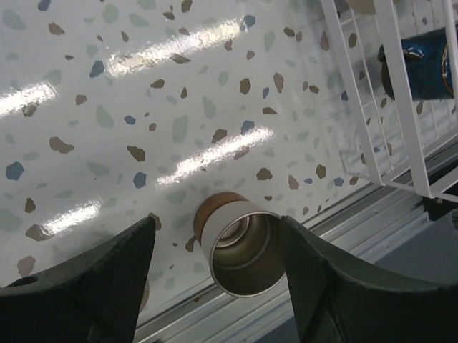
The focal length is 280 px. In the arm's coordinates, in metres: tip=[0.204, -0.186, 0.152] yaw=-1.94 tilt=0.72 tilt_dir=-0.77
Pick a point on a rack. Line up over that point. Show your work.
Rack: at (418, 141)
Spot straight below the gripper: (176, 172)
Gap right in the image: about 0.193 m
Gap up in the image: about 0.037 m
Image right, in the arm's axes = (cos(yaw), sin(yaw)) = (cos(-1.94), sin(-1.94)) = (-0.361, -0.933)
Image up, in the arm's axes = (-sin(yaw), cos(yaw)) = (0.933, -0.361)
Move = gap right * image right + gap up * image up = 0.193 * (-0.361, -0.933) + 0.037 * (0.933, -0.361) = (-0.035, -0.193) m
Target = tip + move = (0.204, -0.186) + (-0.035, -0.193) = (0.169, -0.379) m
Length of the move = sqrt((-0.035)^2 + (-0.193)^2) = 0.196 m
Lined up to begin with (within 0.02 m)? 0.196 >= 0.02, so no
